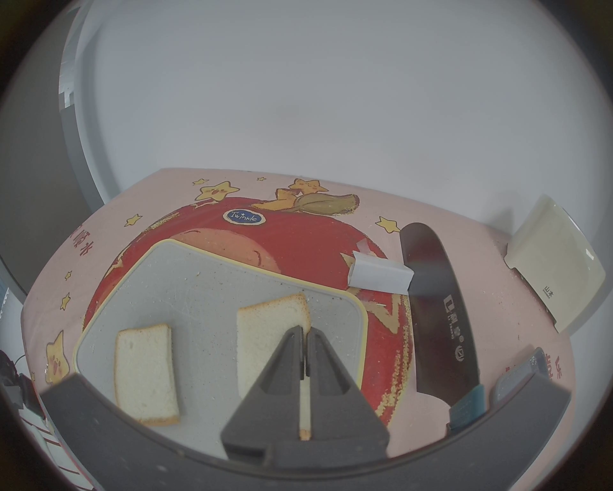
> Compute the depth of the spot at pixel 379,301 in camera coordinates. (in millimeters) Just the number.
146
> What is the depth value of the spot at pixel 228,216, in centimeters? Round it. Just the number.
23
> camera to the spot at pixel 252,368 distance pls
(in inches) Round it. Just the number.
3
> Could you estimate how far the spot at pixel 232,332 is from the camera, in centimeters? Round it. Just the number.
12
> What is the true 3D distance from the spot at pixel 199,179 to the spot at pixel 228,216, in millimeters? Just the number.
201
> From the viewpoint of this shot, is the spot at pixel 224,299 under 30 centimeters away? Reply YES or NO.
YES
